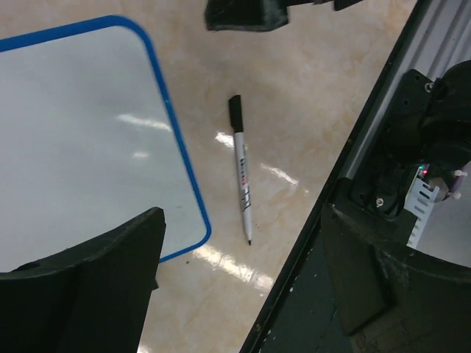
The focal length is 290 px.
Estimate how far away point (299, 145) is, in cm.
34.9
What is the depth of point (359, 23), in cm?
37.7
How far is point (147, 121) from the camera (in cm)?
21.5
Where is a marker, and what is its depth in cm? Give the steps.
Pixel: (234, 102)
Opposite edges: (234, 96), (248, 241)
Span in pixels = √((248 − 234)² + (241 − 96)²) = 146 px
True span ≈ 16.6 cm
Depth = focal length × true span / span in pixels = 290 × 16.6 / 146 = 33.0 cm
